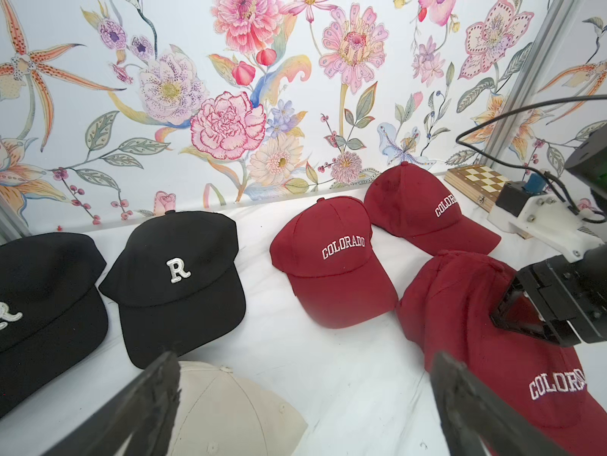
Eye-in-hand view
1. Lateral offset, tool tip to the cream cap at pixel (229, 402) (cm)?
6.8 left
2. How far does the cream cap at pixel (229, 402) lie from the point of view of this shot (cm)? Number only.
22.5
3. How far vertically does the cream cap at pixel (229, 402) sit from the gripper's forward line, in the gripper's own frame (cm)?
14.6 down
